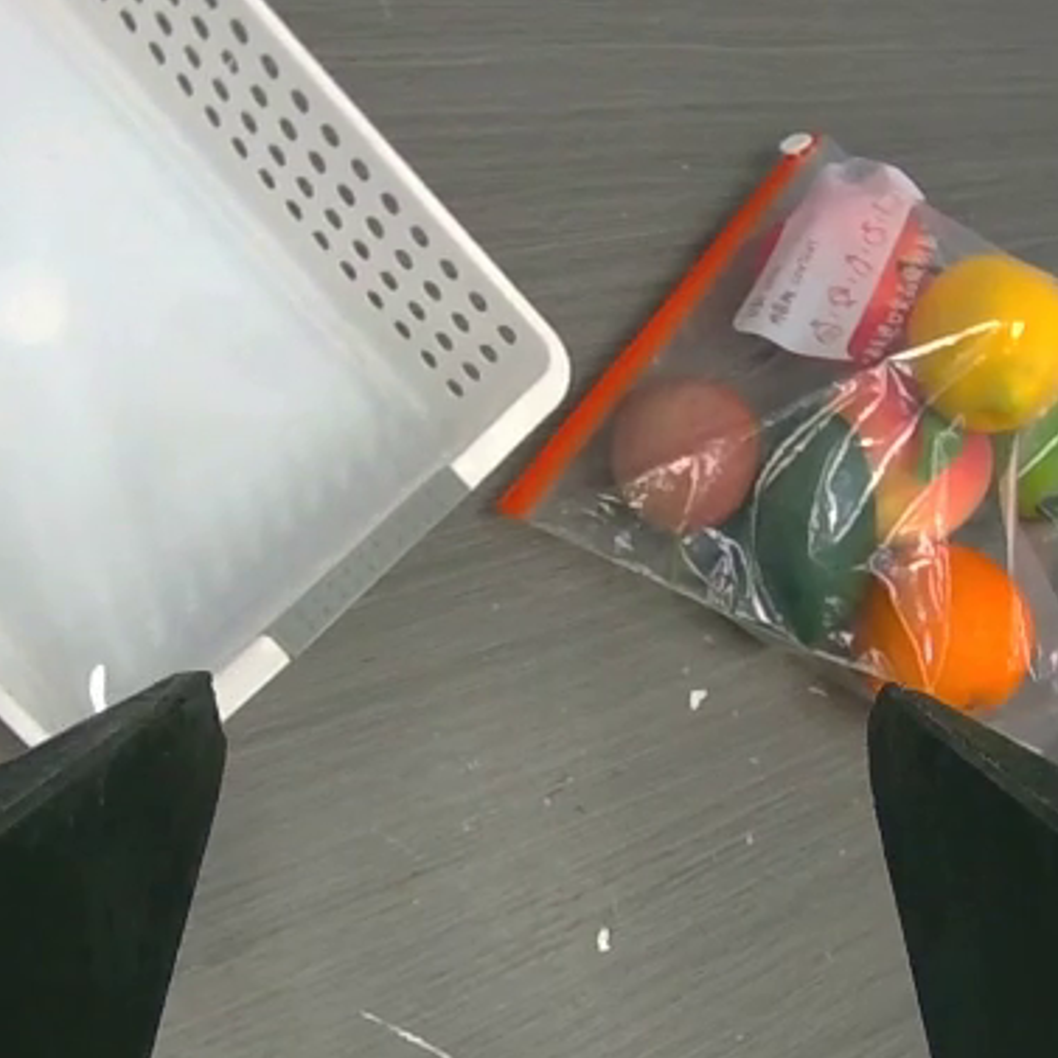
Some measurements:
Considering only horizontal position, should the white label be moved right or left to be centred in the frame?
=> left
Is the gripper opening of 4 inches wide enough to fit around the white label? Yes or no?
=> yes
